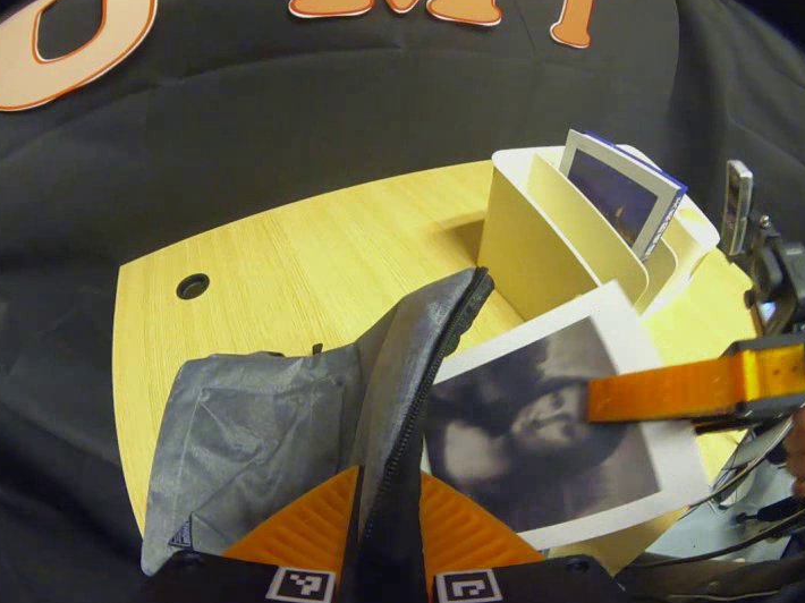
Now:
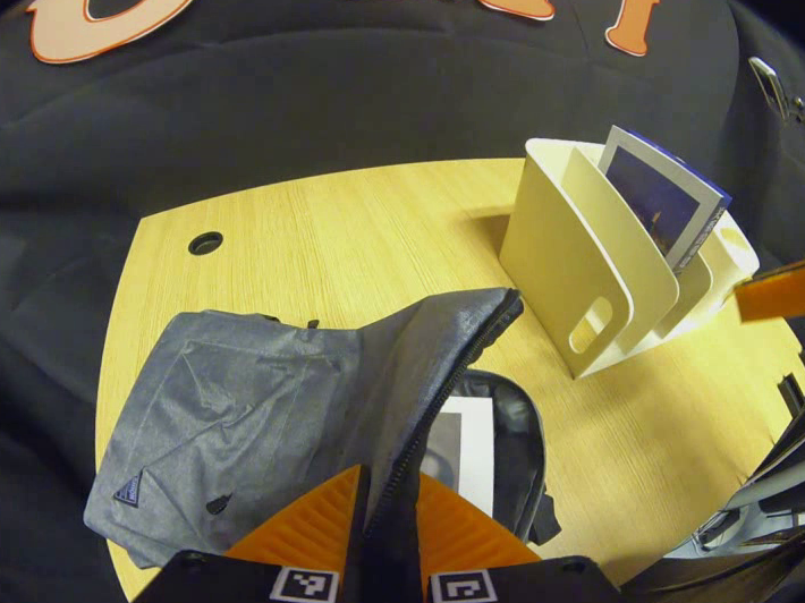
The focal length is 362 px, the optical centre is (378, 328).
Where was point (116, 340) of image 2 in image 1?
[124, 394]
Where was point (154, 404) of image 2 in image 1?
[186, 453]
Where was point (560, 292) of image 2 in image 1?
[538, 291]
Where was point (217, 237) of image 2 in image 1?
[202, 278]
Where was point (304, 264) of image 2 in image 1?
[295, 295]
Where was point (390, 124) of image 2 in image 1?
[351, 145]
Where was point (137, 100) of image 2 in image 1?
[101, 147]
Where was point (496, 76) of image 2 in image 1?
[447, 87]
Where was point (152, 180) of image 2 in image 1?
[127, 227]
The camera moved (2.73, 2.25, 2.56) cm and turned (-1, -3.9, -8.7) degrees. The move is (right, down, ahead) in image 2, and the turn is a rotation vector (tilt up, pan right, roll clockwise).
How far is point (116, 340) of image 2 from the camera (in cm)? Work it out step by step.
Match in image 1: (124, 394)
Lens distortion: too large to triangulate
Depth ≈ 39.2 cm
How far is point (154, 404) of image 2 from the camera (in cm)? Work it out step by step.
Match in image 1: (186, 453)
Lens distortion: too large to triangulate
Depth ≈ 30.5 cm
